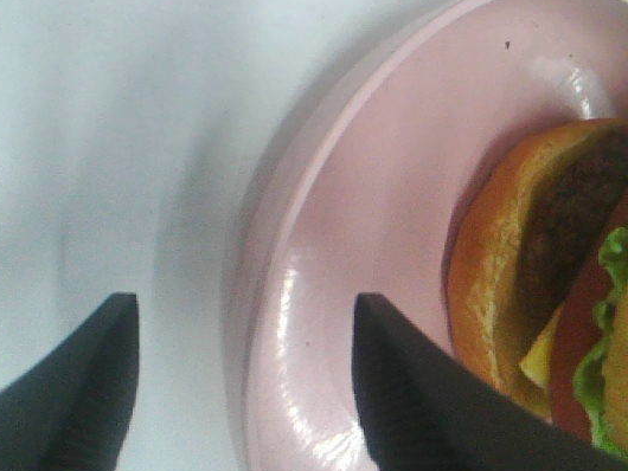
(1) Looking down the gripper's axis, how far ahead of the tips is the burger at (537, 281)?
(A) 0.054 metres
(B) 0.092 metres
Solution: (A) 0.054 metres
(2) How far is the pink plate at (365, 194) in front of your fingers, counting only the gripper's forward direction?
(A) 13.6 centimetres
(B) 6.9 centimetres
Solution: (B) 6.9 centimetres
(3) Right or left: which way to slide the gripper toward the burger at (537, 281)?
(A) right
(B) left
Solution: (A) right
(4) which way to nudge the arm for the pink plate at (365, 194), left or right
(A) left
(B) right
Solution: (B) right
